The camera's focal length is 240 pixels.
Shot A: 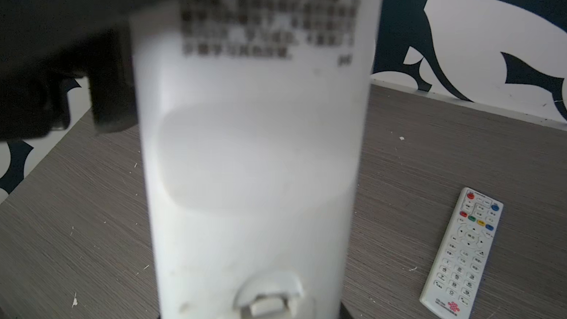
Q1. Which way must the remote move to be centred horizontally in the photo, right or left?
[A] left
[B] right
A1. A

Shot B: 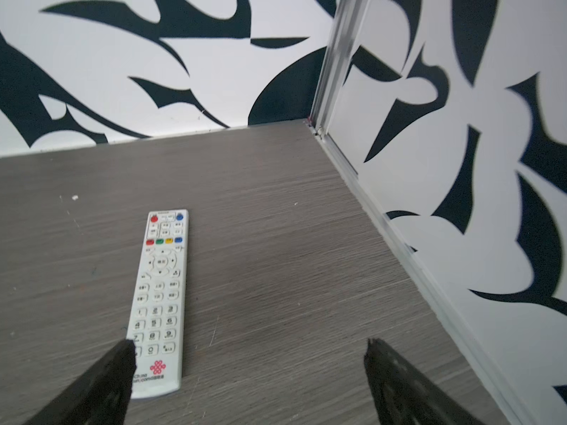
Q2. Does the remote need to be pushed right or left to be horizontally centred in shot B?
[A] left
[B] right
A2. B

